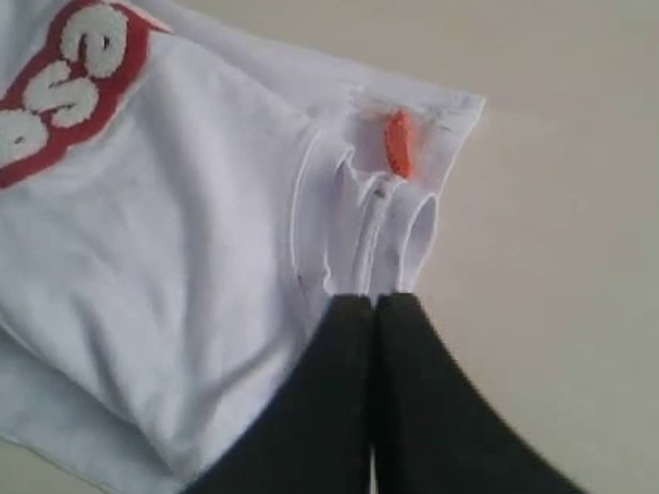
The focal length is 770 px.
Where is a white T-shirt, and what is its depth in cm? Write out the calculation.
Pixel: (144, 187)
Endpoints: (54, 457), (203, 17)
Span in pixels = √((203 − 54)² + (457 − 17)²) = 465 px
Real span ≈ 25.3 cm
Depth = focal length × real span / span in pixels = 770 × 25.3 / 465 = 41.9 cm
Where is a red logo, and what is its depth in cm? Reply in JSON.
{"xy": [64, 97], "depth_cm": 41.8}
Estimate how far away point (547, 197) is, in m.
0.42
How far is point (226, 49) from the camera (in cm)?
45.7
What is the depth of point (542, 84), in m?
0.47
